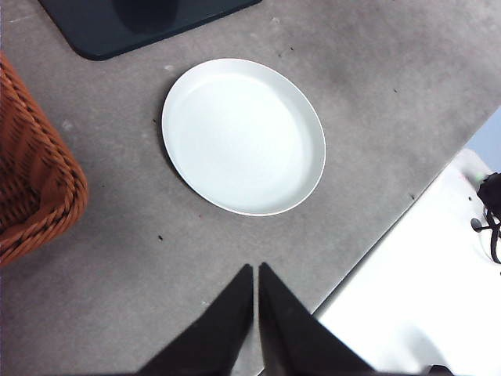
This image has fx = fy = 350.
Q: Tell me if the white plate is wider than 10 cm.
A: Yes.
